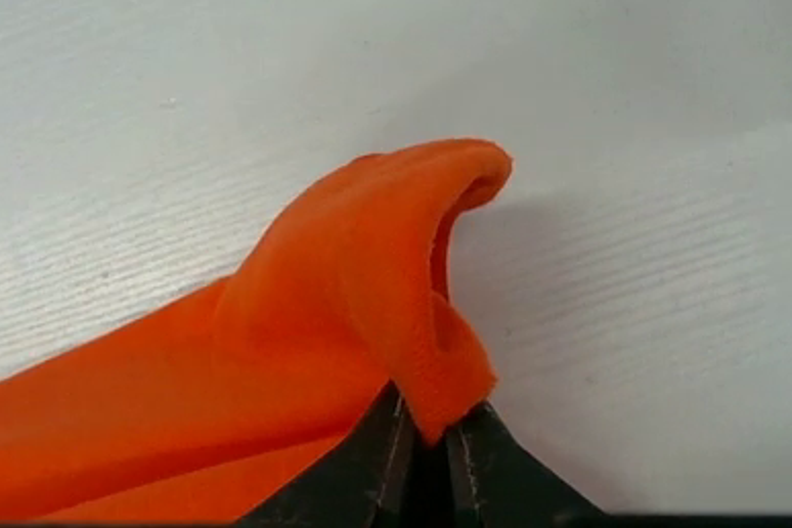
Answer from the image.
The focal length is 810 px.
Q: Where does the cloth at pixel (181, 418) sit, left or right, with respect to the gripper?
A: I'm going with left.
